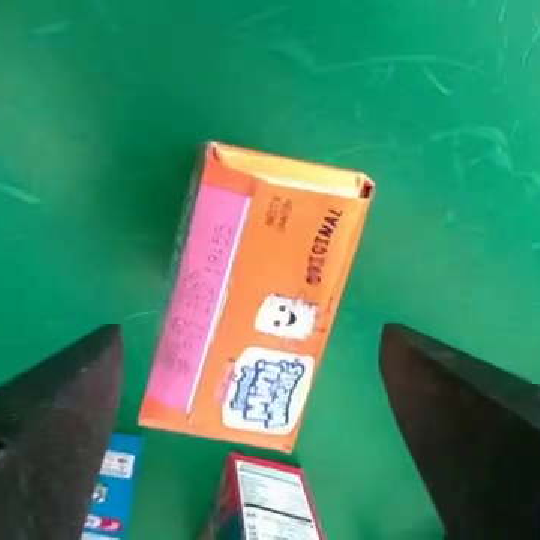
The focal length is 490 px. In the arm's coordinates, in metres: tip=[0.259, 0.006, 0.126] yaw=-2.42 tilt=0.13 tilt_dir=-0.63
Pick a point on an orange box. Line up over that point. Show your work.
Orange box: pixel (272, 225)
Going straight down, the gripper lands at: (263, 338)
Offset right in the image ≈ 0.001 m
Offset up in the image ≈ 0.027 m
Image right, in the arm's axes = (cos(yaw), sin(yaw)) = (cos(-2.42), sin(-2.42)) = (-0.751, -0.661)
Image up, in the arm's axes = (-sin(yaw), cos(yaw)) = (0.661, -0.751)
Move = offset right × image right + offset up × image up = 0.001 × (-0.751, -0.661) + 0.027 × (0.661, -0.751) = (0.017, -0.021) m
Target = tip + move = (0.259, 0.006) + (0.017, -0.021) = (0.276, -0.015) m
Distance to move = √(0.017² + (-0.021)²) = 0.027 m
Lined up to begin with (within 0.02 m)? 0.027 ≥ 0.02, so no
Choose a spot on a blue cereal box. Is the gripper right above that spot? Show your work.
Blue cereal box: pixel (111, 485)
Going straight down, the gripper lands at: (263, 338)
Offset right in the image ≈ -0.062 m
Offset up in the image ≈ -0.100 m
Image right, in the arm's axes = (cos(yaw), sin(yaw)) = (cos(-2.42), sin(-2.42)) = (-0.751, -0.661)
Image up, in the arm's axes = (-sin(yaw), cos(yaw)) = (0.661, -0.751)
Move = offset right × image right + offset up × image up = -0.062 × (-0.751, -0.661) + (-0.100) × (0.661, -0.751) = (-0.020, 0.116) m
Target = tip + move = (0.259, 0.006) + (-0.020, 0.116) = (0.239, 0.122) m
Distance to move = √((-0.020)² + 0.116²) = 0.118 m
Lined up (within 0.02 m)? 0.118 ≥ 0.02, so no
